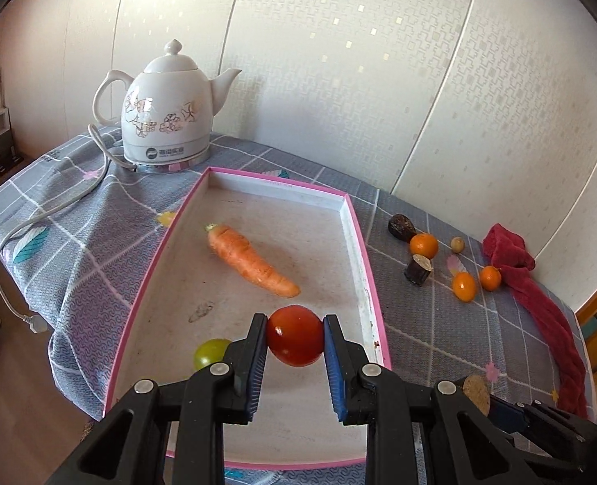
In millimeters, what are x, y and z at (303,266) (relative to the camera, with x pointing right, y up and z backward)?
(5, -24, -250)

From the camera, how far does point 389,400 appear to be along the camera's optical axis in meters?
0.060

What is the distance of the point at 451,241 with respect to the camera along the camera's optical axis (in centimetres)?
38.0

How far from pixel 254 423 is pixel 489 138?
0.500m

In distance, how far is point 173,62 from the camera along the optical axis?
0.253 metres

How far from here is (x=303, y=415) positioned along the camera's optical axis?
146 mm

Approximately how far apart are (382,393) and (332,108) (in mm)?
425

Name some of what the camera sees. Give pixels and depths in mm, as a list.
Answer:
- round red tomato [295,335]: 106 mm
- shallow pink-rimmed white tray [330,256]: 271 mm
- small green tomato [210,352]: 137 mm
- white floral ceramic kettle [165,117]: 269 mm
- orange carrot [251,260]: 210 mm

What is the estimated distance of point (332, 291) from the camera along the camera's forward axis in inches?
9.30

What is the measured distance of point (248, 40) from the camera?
0.341 metres

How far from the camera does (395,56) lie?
0.975ft

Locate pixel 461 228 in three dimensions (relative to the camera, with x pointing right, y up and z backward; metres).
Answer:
(0.325, 0.032, -0.426)

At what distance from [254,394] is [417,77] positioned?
44.4cm

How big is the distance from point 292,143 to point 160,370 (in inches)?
16.51

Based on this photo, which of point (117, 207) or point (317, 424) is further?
point (117, 207)

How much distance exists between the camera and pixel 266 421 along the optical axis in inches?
5.39

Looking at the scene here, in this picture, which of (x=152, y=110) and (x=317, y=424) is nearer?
(x=317, y=424)

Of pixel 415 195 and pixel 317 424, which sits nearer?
pixel 317 424
